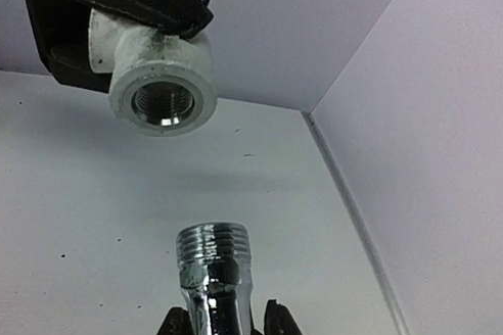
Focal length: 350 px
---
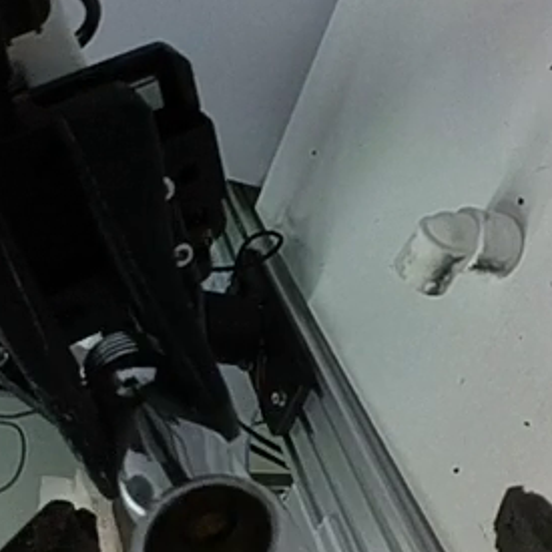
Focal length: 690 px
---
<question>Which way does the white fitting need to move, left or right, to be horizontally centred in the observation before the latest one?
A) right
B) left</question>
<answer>A)</answer>
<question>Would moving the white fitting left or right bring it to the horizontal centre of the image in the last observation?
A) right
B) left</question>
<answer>B)</answer>
